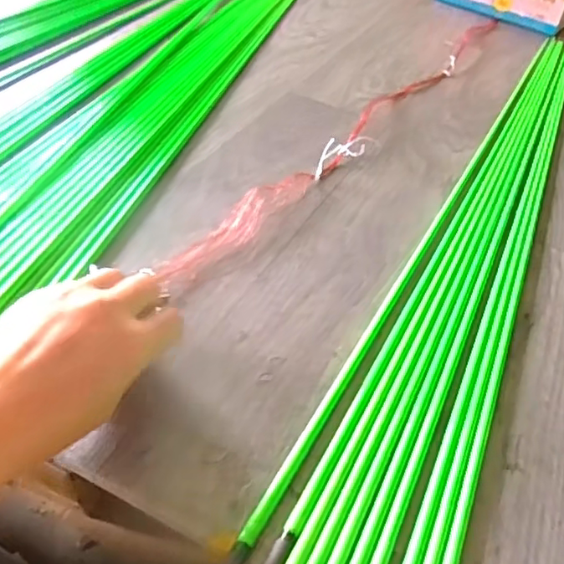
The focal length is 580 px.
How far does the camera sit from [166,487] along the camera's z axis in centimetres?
31.1

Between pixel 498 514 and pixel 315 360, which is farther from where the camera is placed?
pixel 315 360

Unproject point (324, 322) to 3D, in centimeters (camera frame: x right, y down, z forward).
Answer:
(2.9, 2.8, 40.5)

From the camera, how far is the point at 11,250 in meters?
0.427

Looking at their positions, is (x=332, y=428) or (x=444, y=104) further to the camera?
(x=444, y=104)

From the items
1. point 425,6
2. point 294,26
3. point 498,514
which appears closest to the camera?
point 498,514

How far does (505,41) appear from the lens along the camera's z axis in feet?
2.767

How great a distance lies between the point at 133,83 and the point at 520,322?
489 millimetres

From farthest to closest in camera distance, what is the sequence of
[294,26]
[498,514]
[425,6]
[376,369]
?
1. [425,6]
2. [294,26]
3. [376,369]
4. [498,514]

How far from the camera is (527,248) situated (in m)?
0.495

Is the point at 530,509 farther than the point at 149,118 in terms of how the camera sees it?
No

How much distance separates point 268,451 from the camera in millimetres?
335

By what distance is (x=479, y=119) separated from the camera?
664 millimetres

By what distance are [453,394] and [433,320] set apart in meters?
0.065

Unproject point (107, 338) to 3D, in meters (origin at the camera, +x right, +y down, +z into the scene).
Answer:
(-0.088, 0.028, 0.293)

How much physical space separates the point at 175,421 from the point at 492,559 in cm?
18.7

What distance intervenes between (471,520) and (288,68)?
22.62 inches

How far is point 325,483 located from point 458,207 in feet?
1.005

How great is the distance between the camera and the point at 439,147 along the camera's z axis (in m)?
0.609

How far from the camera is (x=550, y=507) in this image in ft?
1.065

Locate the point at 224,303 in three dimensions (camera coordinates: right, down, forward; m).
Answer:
(-0.041, 0.015, 0.415)

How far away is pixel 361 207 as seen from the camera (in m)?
0.519

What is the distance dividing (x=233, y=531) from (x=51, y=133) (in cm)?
43.4
